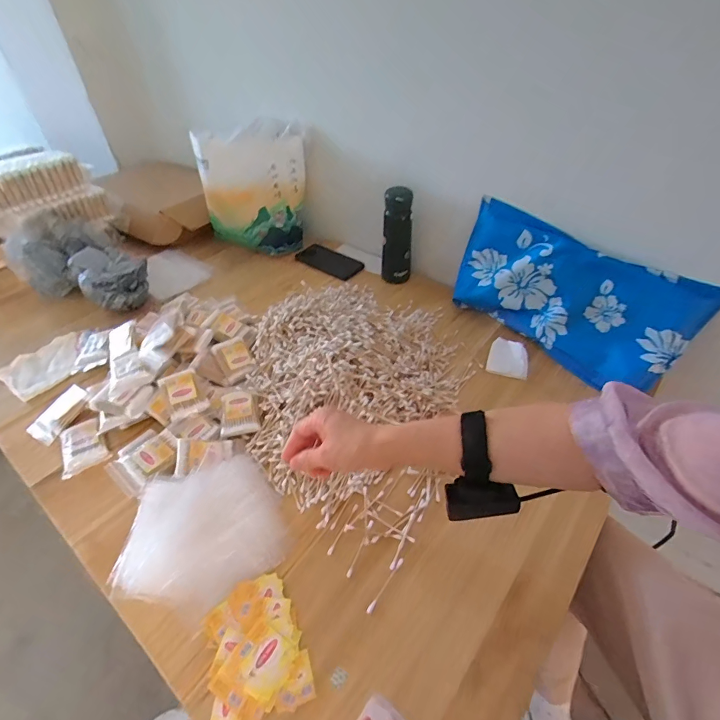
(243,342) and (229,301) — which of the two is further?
(229,301)

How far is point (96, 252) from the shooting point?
77.0cm

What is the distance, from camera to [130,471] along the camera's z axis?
0.539 meters

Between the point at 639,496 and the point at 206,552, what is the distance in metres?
0.435

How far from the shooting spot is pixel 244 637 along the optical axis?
42.8 cm

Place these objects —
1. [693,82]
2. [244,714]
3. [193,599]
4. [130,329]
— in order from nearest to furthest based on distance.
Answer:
[693,82] → [244,714] → [193,599] → [130,329]

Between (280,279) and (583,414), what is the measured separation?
2.229 ft

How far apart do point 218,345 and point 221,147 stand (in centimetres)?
39.2

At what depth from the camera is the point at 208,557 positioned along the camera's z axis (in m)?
0.467

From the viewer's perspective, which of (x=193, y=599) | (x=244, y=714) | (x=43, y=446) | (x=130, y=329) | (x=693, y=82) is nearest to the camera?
(x=693, y=82)

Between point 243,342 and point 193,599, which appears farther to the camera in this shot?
point 243,342

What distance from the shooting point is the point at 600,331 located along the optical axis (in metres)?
0.611

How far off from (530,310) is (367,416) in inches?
12.81

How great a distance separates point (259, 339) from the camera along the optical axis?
0.674 metres

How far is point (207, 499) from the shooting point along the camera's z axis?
499 millimetres

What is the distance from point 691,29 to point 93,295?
864 millimetres

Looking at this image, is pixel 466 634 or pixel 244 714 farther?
pixel 466 634

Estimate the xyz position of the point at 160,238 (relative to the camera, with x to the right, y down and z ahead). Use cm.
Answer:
(-44.8, -27.4, 92.4)

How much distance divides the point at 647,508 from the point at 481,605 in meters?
0.388

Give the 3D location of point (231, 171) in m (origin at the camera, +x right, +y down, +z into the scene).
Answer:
(-0.248, -0.364, 0.795)

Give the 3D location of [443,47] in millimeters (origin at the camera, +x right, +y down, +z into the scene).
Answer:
(111, -419, 551)

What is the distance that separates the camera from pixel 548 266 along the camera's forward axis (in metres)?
0.611

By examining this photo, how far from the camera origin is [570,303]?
620mm
